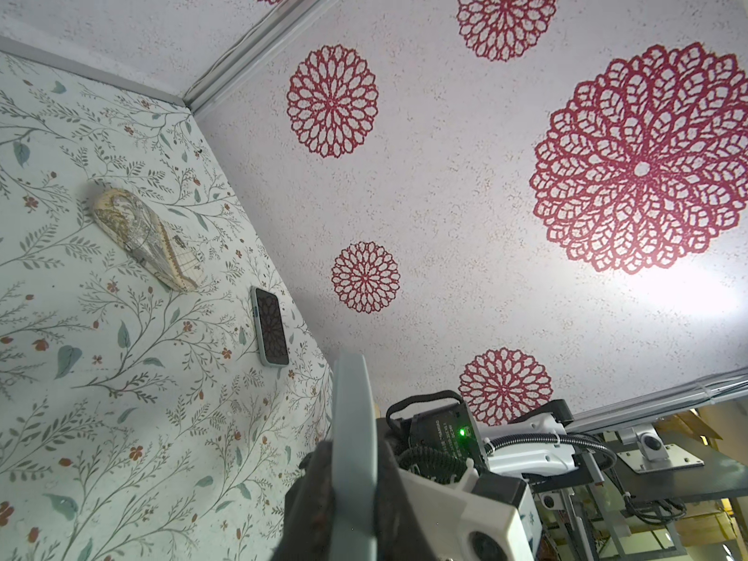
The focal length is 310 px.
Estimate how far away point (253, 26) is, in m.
0.645
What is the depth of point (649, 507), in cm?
56.8
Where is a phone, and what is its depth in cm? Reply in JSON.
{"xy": [267, 312], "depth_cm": 60.2}
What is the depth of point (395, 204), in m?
0.708
